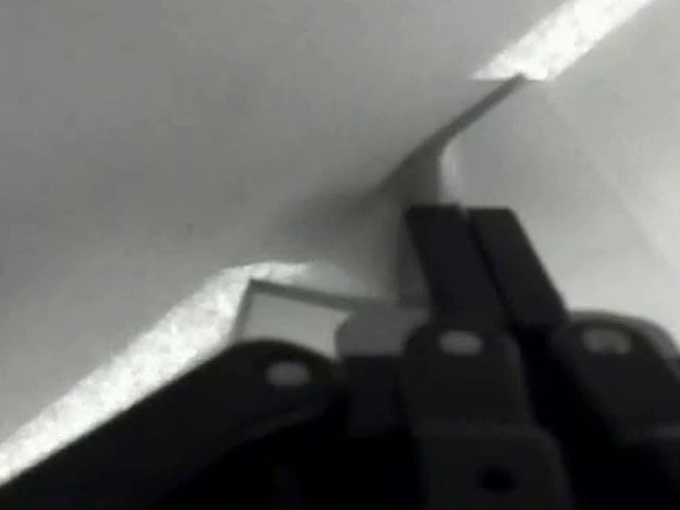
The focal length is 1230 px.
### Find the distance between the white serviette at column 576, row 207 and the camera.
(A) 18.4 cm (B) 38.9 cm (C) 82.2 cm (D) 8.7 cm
A

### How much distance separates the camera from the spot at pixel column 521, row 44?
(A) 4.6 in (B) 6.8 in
B

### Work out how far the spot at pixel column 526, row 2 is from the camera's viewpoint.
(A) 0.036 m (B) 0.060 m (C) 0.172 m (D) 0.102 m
C

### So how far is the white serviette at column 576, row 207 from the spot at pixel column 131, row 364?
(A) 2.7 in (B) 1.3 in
A

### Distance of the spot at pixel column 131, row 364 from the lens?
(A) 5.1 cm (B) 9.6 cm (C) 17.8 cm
C

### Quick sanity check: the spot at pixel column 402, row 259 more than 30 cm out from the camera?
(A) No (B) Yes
A

